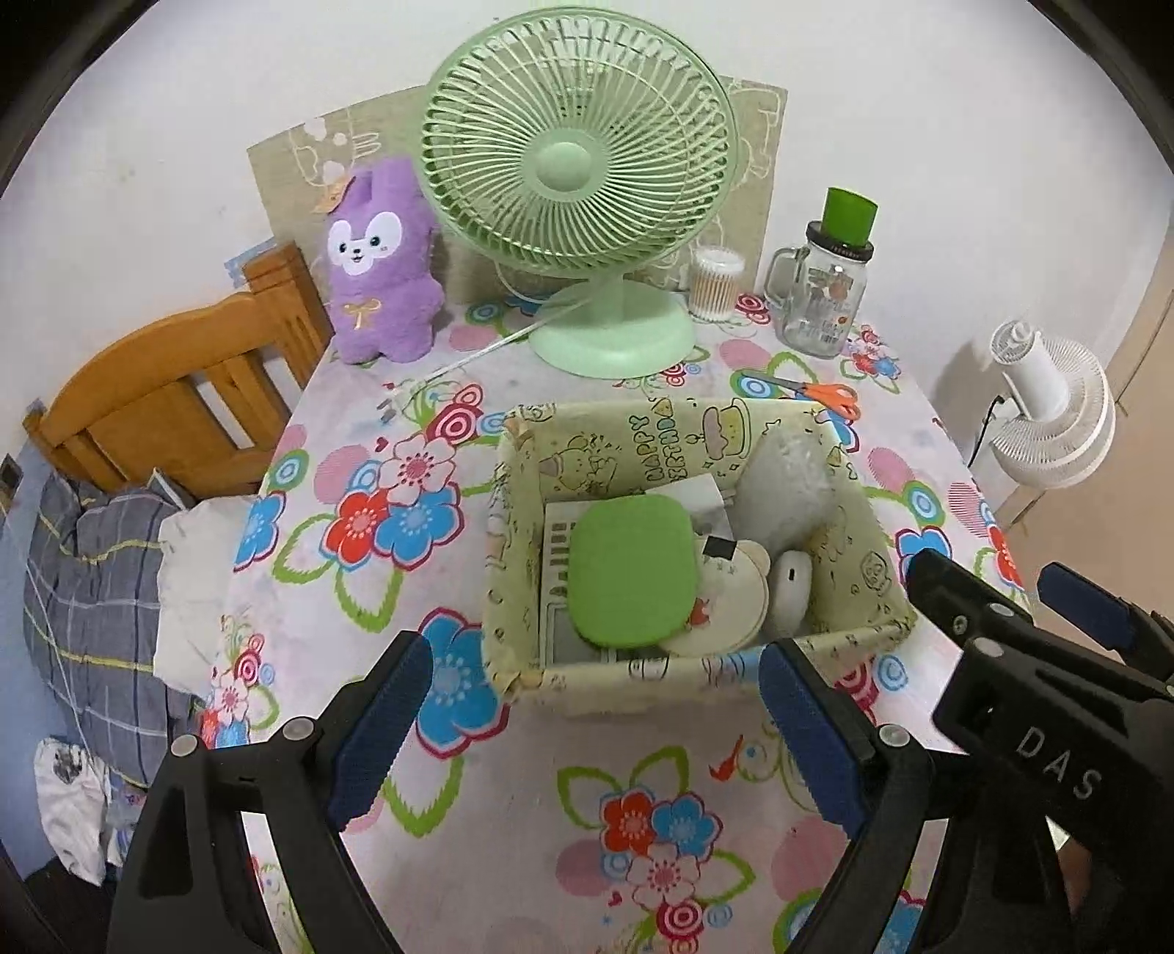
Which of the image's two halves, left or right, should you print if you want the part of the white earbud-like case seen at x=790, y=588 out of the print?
Left

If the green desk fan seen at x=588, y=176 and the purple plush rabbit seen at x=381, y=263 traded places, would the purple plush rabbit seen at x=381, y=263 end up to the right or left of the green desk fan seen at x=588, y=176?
Right

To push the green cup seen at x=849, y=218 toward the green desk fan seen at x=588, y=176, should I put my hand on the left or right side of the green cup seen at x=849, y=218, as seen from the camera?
Right

